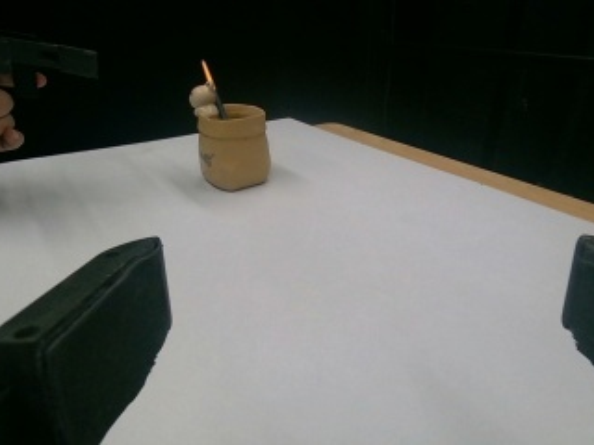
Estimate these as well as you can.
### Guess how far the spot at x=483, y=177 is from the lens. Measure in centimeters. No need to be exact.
51 centimeters.

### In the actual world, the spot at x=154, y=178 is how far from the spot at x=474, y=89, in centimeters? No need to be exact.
132 centimeters.

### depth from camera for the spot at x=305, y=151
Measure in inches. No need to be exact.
22 inches.

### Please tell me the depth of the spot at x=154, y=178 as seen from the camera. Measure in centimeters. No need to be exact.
48 centimeters.

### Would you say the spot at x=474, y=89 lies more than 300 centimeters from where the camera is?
Nope.

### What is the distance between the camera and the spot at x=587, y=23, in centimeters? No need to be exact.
148 centimeters.

